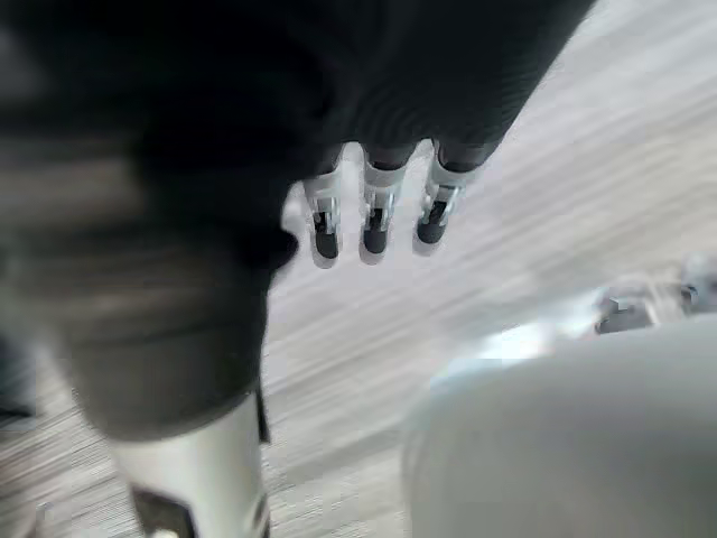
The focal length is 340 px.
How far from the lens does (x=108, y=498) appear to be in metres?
0.623

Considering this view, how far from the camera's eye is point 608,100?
543 millimetres

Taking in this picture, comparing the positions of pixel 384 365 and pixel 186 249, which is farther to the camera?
pixel 384 365

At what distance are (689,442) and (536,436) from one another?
0.058 m

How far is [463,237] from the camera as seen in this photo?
1.827ft

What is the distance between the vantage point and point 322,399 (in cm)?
56.0

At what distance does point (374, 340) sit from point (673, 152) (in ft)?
1.787

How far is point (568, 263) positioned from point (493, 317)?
0.452ft

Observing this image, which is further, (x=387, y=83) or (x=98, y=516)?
(x=98, y=516)

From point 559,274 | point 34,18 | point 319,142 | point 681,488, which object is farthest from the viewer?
point 559,274

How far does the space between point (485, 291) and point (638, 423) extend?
0.396m

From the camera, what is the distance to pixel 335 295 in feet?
1.951

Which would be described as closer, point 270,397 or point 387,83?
point 387,83

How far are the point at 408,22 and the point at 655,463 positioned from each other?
18.1 cm

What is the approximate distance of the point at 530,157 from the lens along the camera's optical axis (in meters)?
0.556

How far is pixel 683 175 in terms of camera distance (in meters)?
0.494

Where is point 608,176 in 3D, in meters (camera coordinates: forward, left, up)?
(0.520, -0.406, 0.165)

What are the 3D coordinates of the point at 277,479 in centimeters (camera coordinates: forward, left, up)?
(55.0, 11.6, -32.2)

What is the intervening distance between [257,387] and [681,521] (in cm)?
16.1

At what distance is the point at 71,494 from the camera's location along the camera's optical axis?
0.649m

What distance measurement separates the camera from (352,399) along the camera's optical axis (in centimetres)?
54.7

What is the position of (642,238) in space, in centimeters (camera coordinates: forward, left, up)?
(49.1, -43.4, 6.5)

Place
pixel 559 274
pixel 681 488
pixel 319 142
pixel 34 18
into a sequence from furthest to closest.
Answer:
pixel 559 274 > pixel 681 488 > pixel 319 142 > pixel 34 18
